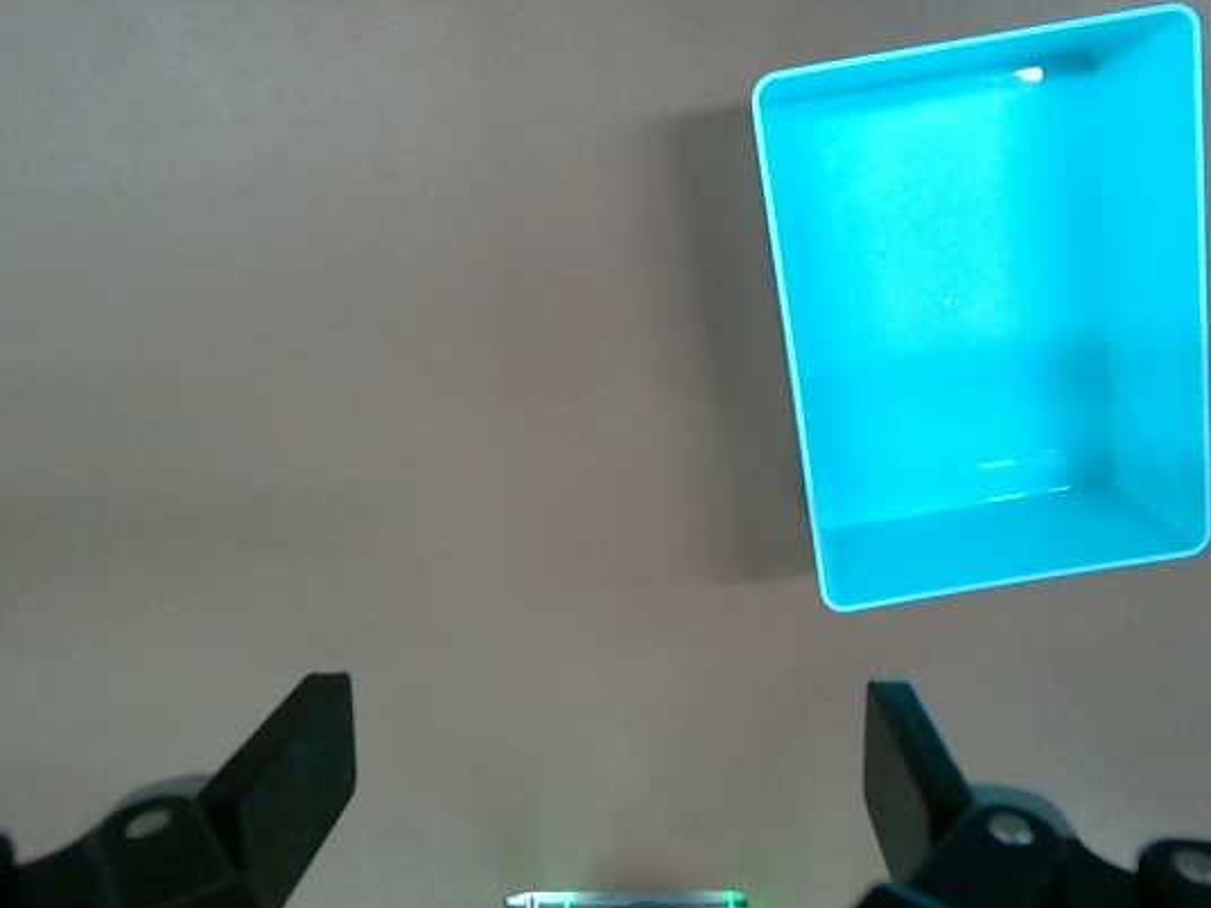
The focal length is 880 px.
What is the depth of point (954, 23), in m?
0.558
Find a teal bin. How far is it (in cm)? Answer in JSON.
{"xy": [988, 202], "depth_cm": 57.9}
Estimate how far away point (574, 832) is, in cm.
69.0
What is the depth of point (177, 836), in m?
0.104
